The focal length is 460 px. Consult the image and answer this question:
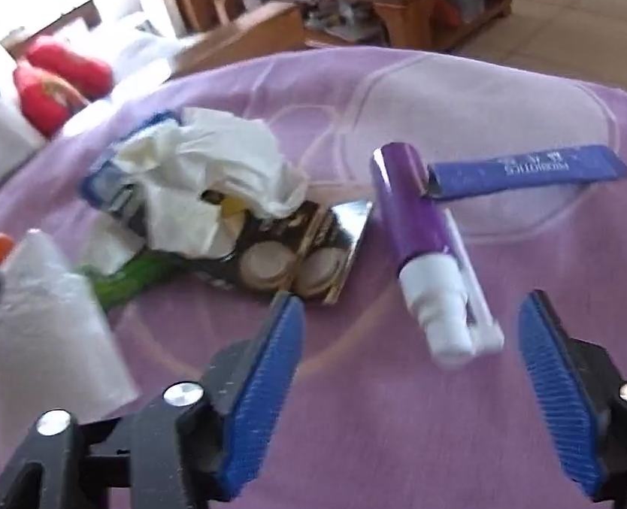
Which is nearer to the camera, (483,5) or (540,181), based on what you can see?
(540,181)

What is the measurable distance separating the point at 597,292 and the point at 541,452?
6.7cm

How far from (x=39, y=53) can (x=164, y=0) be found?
62.71 inches

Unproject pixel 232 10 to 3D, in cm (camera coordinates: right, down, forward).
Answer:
(-50.3, -132.6, 231.1)

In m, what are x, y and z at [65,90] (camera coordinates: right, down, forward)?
(-0.647, -0.377, 1.001)

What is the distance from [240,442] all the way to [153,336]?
0.15 meters

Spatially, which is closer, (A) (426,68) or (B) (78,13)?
(A) (426,68)

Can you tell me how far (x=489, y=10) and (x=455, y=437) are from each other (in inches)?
83.34

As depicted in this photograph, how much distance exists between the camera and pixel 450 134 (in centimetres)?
23.7

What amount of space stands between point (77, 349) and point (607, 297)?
211 mm

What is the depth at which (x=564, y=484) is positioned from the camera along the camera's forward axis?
11.7cm

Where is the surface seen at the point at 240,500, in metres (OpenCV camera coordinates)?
(-0.029, 0.088, 0.149)

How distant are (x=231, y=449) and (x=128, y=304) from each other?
0.568 feet

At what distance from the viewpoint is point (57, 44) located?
136.7cm

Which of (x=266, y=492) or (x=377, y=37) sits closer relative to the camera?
(x=266, y=492)

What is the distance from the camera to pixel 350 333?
0.18 metres

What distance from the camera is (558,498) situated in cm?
11.5

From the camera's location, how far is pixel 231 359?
0.10 metres

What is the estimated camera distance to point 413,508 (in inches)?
5.12

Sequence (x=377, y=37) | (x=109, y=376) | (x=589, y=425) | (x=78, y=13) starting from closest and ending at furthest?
(x=589, y=425) → (x=109, y=376) → (x=377, y=37) → (x=78, y=13)

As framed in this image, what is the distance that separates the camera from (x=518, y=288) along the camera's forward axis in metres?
0.17

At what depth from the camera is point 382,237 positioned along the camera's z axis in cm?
20.7

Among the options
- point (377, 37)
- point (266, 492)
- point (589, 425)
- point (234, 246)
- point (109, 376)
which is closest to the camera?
point (589, 425)
